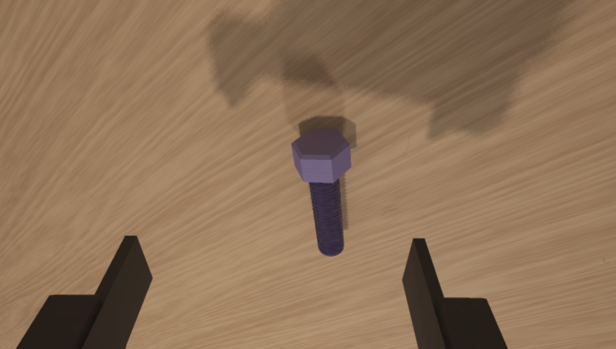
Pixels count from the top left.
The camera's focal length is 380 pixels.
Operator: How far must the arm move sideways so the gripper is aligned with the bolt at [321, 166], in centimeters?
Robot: 1.7cm to the right or so.
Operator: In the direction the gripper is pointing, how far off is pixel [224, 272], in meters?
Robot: 0.093m from the fingertips.
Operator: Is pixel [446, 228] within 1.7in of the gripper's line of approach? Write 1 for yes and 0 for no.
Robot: 0
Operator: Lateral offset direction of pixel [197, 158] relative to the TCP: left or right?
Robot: Left, that's it.
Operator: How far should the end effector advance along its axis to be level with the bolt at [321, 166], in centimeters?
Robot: Close to 4.9cm.
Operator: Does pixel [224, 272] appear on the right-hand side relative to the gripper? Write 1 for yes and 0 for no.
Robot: 0
